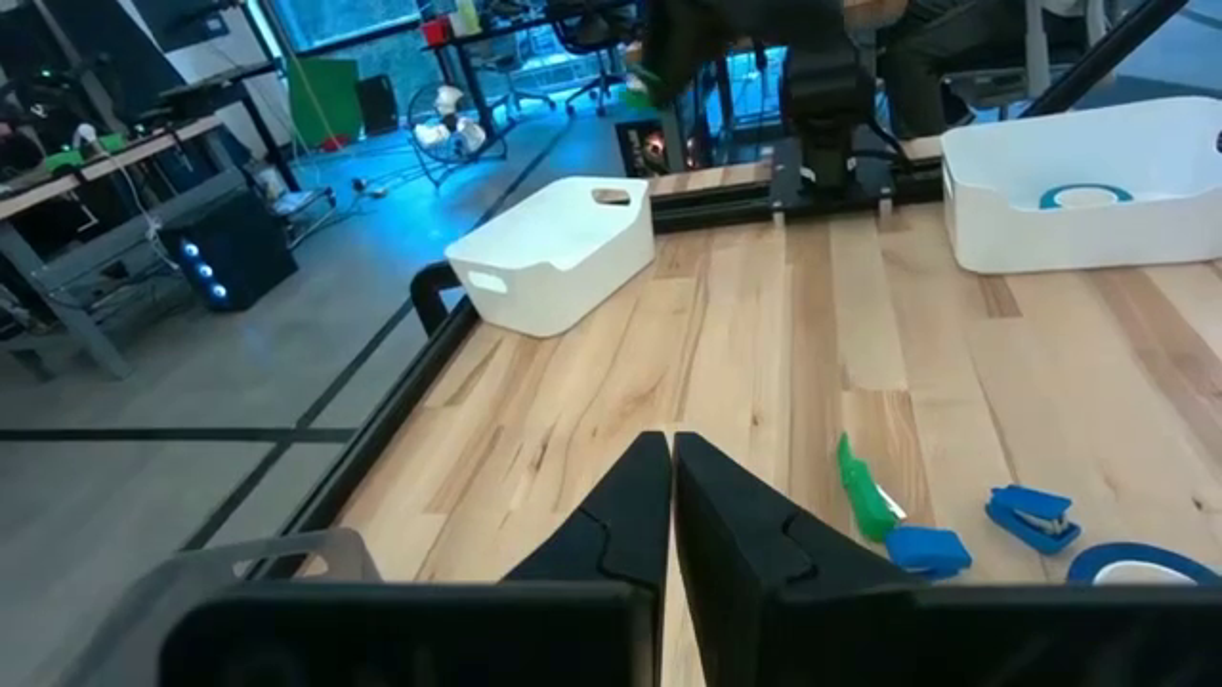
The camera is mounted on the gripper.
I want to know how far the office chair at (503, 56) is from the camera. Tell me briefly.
It's 183.7in away.
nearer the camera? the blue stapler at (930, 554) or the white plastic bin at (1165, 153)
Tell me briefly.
That's the blue stapler.
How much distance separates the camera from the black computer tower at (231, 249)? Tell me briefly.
Approximately 124.0in.
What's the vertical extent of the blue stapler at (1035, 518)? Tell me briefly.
It's 1.1in tall.
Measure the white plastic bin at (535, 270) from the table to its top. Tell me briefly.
Its top is 3.0in up.
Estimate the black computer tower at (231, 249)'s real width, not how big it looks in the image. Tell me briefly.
Approximately 21.4in.
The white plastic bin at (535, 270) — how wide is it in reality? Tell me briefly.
The white plastic bin at (535, 270): about 8.2in.
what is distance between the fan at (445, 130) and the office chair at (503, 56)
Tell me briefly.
That's roughly 32.6in.
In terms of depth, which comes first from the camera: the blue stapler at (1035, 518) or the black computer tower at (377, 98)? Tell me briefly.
That's the blue stapler.
